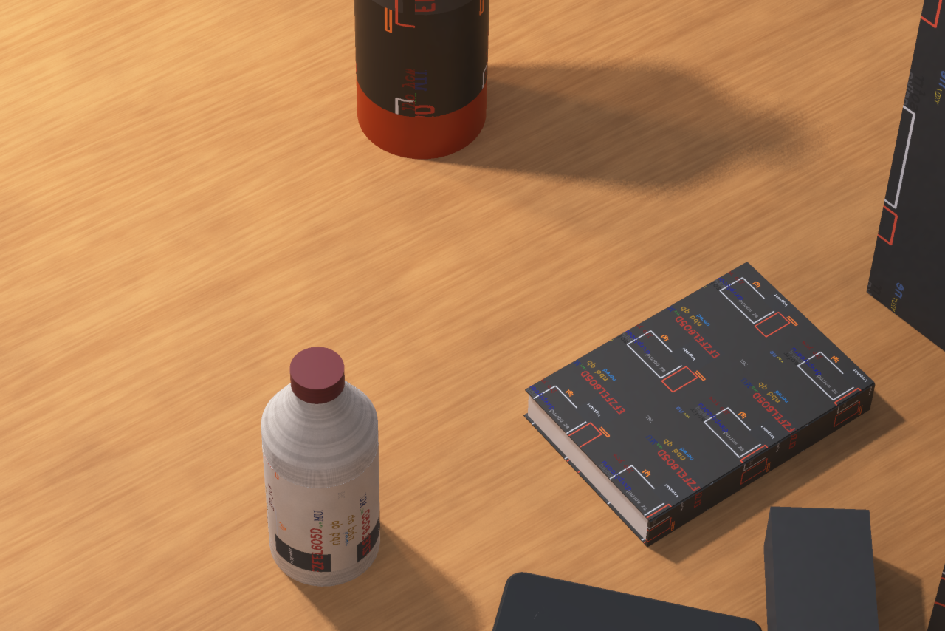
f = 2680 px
Comparing the spot at (63,78) with the spot at (535,555), the nearer to the camera is the spot at (535,555).
The bottle at (321,473) sits 1.49 m from the camera.
Seen from the camera, the book at (698,402) lies at a depth of 1.63 m.
Measured from the camera, the spot at (644,472) is 1.60 m away.
